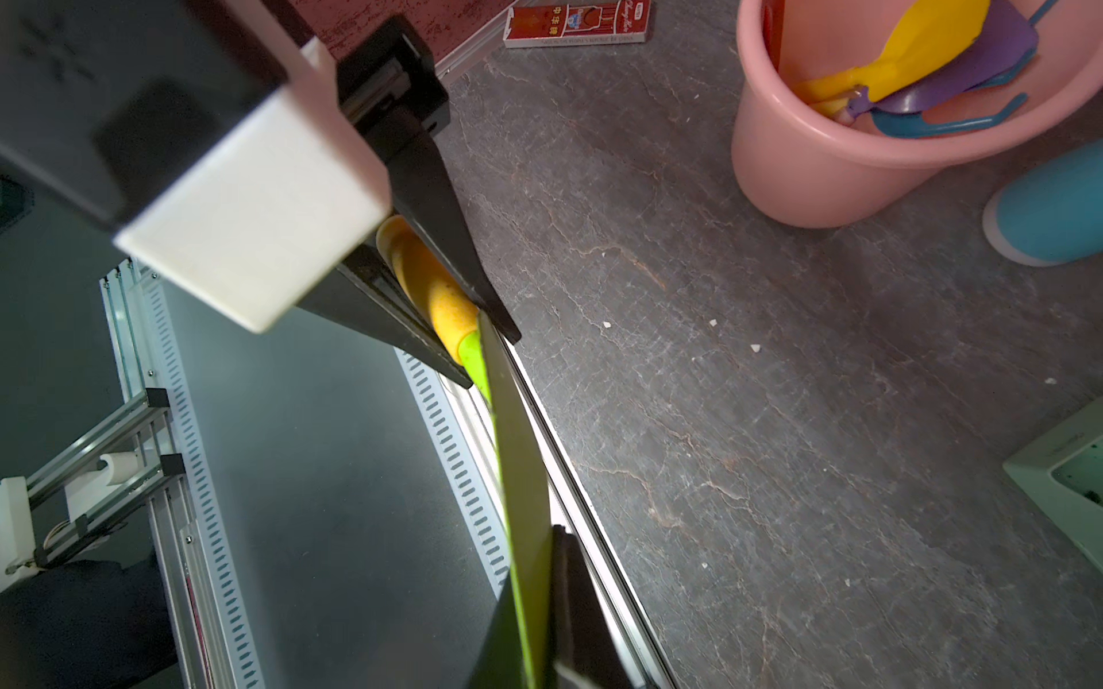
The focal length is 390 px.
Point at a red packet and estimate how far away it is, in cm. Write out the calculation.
Position in the image: (614, 22)
Endpoints: (506, 26), (648, 20)
Span in the image = sqrt((648 - 506)**2 + (26 - 20)**2) = 142 px
Actual span ~ 19.1 cm
Distance from the camera = focal length * actual span / span in the image = 390 * 19.1 / 142 = 52.5 cm
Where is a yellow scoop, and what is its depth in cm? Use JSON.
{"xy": [936, 30], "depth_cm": 27.9}
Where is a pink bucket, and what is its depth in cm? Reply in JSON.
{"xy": [821, 173], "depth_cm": 29.6}
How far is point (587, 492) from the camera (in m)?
0.43
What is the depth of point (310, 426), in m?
0.53
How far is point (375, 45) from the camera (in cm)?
11.6
